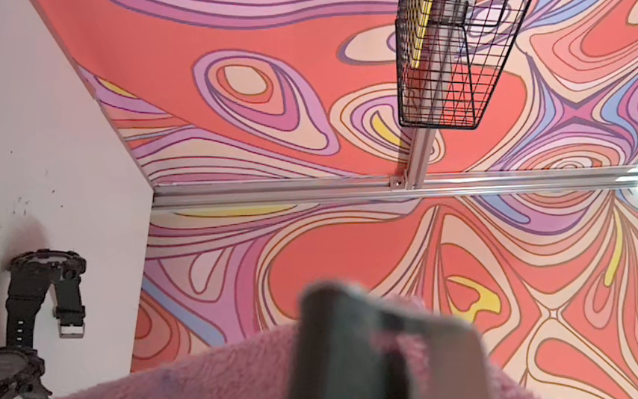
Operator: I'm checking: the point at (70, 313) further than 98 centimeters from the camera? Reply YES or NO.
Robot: NO
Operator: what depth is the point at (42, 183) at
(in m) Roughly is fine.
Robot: around 0.59 meters
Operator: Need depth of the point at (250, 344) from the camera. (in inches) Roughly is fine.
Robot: around 5 inches
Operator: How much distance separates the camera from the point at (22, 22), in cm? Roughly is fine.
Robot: around 58 centimeters
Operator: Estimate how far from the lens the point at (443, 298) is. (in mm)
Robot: around 864 millimeters
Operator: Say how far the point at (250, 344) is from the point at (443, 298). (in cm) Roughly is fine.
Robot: around 80 centimeters
